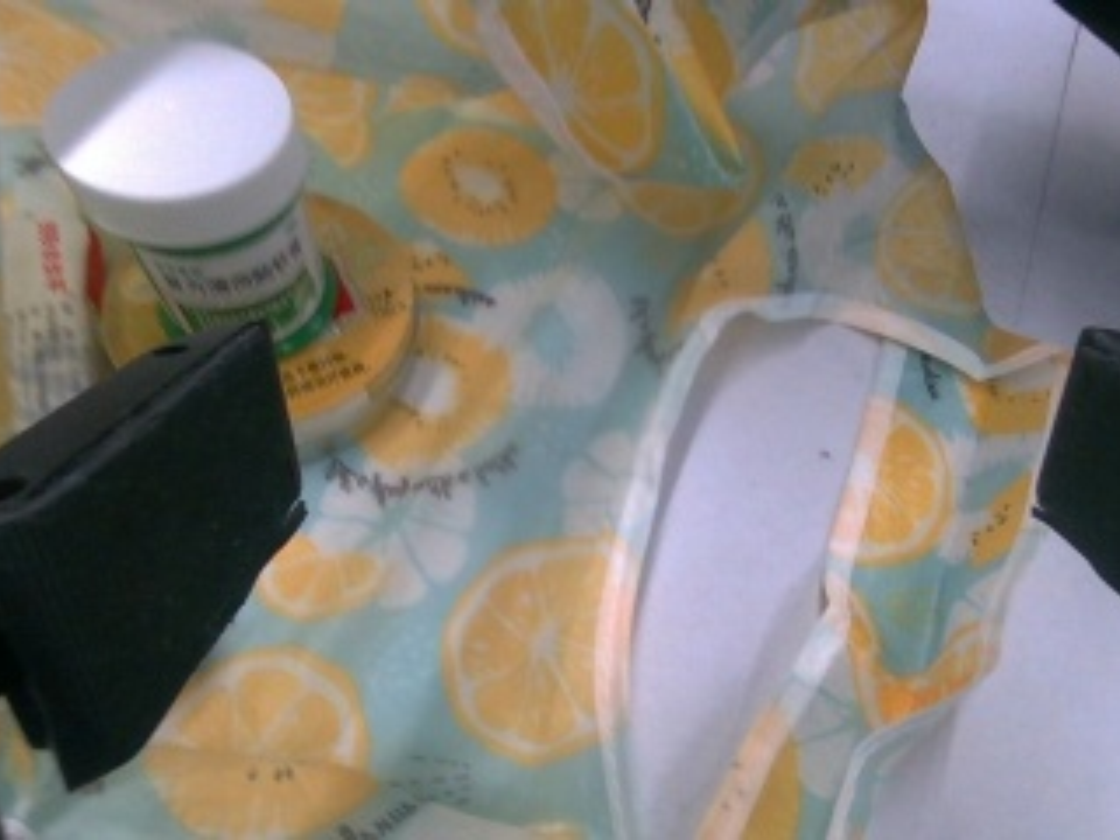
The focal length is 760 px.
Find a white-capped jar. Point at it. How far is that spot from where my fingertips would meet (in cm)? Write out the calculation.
Where the fingertips would meet: pixel (649, 387), depth ≈ 10.8 cm
White-capped jar: pixel (176, 148), depth ≈ 13.0 cm
Forward = object depth − fingertip depth = 13.0 − 10.8 = 2.2 cm
Right of the fingertips ≈ -8.1 cm
Down from the fingertips ≈ -4.2 cm
Straight-line distance = √(forward² + right² + down²) = √(2.2² + (-8.1)² + (-4.2)²) = 9.4 cm
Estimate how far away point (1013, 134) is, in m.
0.288
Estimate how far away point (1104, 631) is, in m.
0.198
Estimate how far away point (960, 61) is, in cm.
30.5
